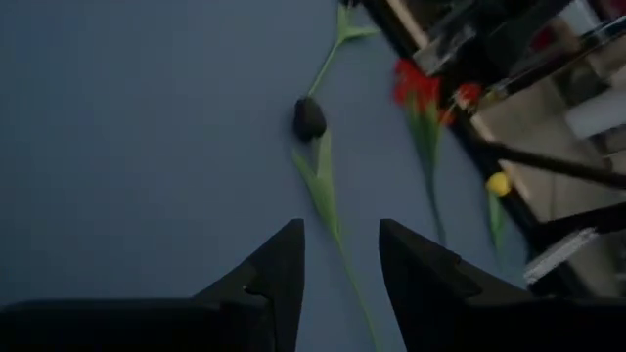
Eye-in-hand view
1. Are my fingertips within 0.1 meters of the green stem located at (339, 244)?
No
